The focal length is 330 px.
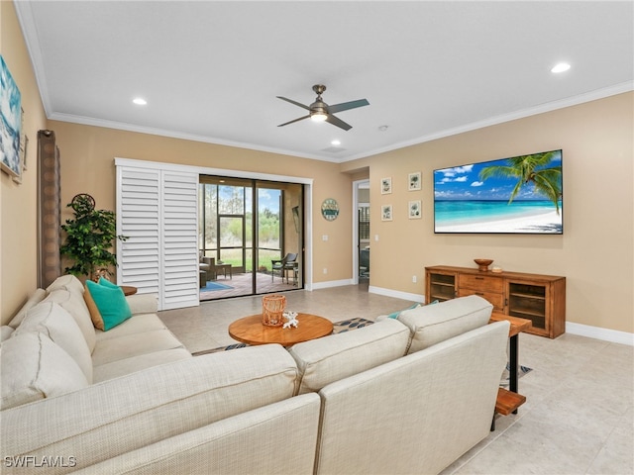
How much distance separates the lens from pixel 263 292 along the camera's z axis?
6430mm

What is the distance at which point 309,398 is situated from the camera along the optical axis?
1043mm

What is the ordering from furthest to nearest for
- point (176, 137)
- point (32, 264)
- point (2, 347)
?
point (176, 137), point (32, 264), point (2, 347)

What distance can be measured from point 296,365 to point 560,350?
3491 mm

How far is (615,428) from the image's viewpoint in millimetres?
2090

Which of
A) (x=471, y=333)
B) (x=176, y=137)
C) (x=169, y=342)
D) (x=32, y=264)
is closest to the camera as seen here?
(x=471, y=333)

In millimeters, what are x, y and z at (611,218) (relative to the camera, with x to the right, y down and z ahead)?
(3243, -213, 3645)

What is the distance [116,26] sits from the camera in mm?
2551

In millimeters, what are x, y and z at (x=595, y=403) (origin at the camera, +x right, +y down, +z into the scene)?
(2009, 1196, 2387)

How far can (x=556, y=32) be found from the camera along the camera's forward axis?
2.62 m

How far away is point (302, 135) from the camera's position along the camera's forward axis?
17.7ft

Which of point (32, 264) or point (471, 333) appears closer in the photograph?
point (471, 333)

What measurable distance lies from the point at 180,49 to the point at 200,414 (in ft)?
9.85

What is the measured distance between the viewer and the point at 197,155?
5.51 metres

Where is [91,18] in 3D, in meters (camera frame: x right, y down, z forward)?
(-1.67, -1.63, 2.46)

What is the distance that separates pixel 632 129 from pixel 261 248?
18.0ft

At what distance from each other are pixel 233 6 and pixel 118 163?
3.37 meters

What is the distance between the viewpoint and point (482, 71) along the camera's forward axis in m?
3.27

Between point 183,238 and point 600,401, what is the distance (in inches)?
206

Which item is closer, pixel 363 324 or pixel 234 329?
pixel 234 329

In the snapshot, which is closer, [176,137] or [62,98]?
[62,98]

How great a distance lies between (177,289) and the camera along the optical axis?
526 cm

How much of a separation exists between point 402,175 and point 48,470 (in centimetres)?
581
